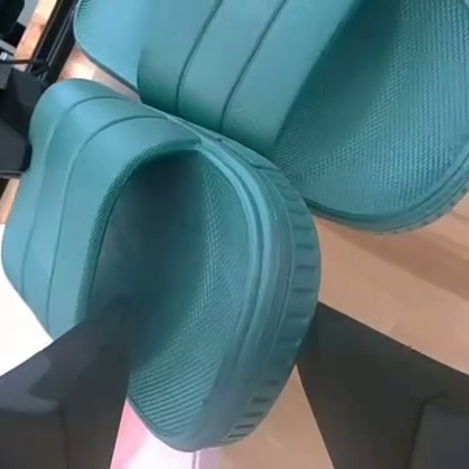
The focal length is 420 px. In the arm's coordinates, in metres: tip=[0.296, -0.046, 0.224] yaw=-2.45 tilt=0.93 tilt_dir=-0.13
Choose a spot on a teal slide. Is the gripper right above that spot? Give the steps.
Teal slide: pixel (353, 86)
Where the gripper would land: (217, 310)
Gap right in the image ~ 0.023 m
Gap up in the image ~ 0.087 m
Image right, in the arm's axes = (cos(yaw), sin(yaw)) = (cos(-2.45), sin(-2.45)) = (-0.770, -0.638)
Image up, in the arm's axes = (-sin(yaw), cos(yaw)) = (0.638, -0.770)
Move = gap right * image right + gap up * image up = 0.023 * (-0.770, -0.638) + 0.087 * (0.638, -0.770) = (0.038, -0.082) m
Goal = tip + move = (0.296, -0.046) + (0.038, -0.082) = (0.334, -0.128) m
Distance to move = sqrt(0.038**2 + (-0.082)**2) = 0.090 m
Lined up (within 0.02 m)? 0.090 >= 0.02, so no
